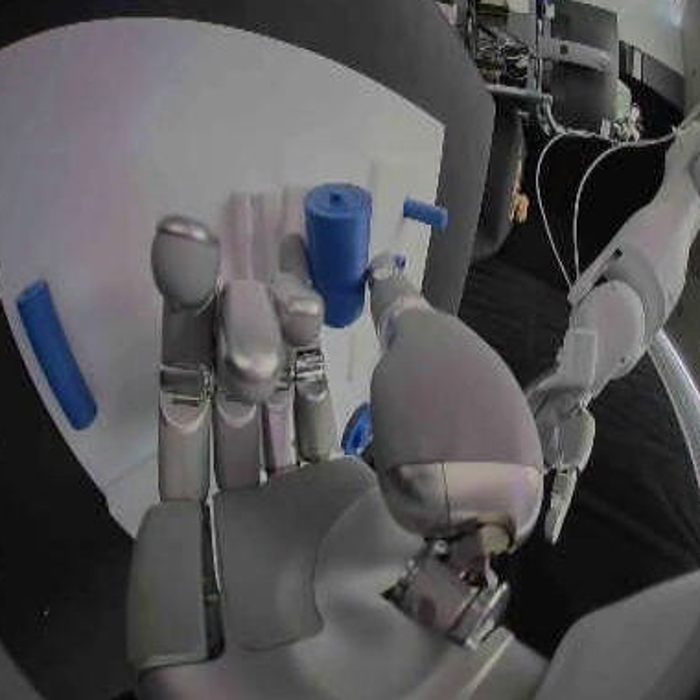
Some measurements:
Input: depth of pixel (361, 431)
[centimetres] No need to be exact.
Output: Roughly 32 centimetres.
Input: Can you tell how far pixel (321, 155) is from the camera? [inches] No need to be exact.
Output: Roughly 5 inches.
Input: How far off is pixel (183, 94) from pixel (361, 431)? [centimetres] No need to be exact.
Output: Roughly 32 centimetres.
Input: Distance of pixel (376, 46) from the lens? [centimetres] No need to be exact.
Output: Roughly 13 centimetres.
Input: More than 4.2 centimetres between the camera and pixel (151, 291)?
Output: Yes.
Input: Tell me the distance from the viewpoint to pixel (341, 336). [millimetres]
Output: Roughly 223 millimetres.
